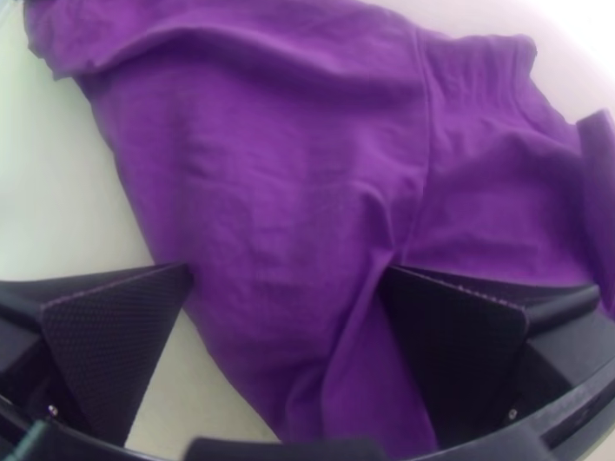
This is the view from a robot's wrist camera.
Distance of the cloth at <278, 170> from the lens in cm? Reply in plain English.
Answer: Close to 10.3 cm.
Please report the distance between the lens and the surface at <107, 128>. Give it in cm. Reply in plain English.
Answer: Roughly 12.0 cm.
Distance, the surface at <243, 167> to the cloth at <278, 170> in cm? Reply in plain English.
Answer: 1.2 cm
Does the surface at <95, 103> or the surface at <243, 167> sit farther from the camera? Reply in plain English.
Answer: It's the surface at <95, 103>.
